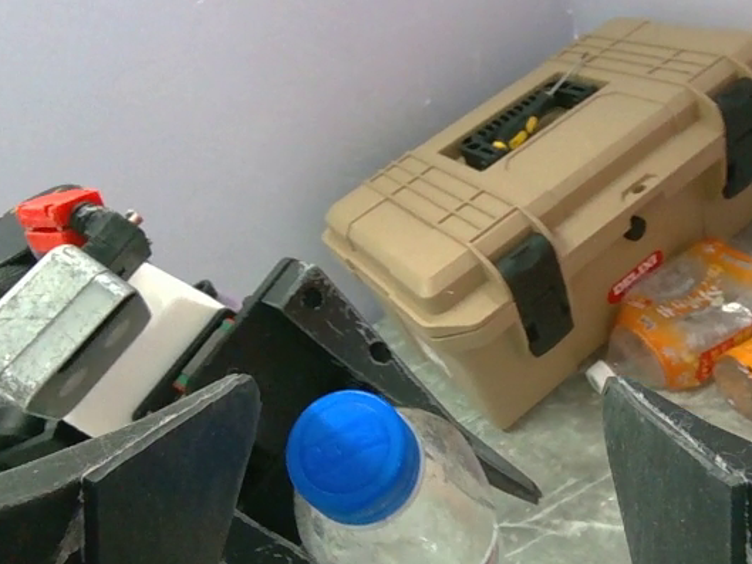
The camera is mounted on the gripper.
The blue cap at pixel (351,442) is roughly 1.2 inches across.
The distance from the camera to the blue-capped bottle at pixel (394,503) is 5.9 inches.
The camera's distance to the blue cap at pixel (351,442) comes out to 5.8 inches.
